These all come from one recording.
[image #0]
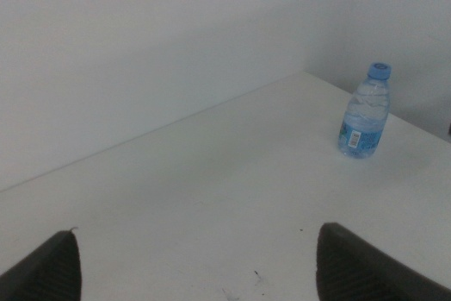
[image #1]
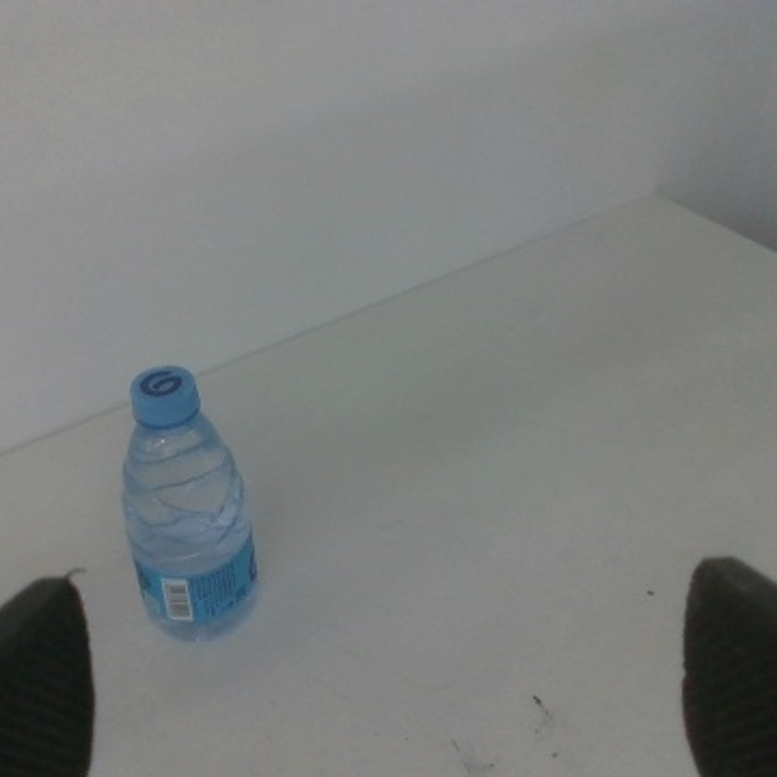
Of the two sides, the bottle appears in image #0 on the right.
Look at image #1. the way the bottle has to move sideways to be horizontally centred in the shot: right.
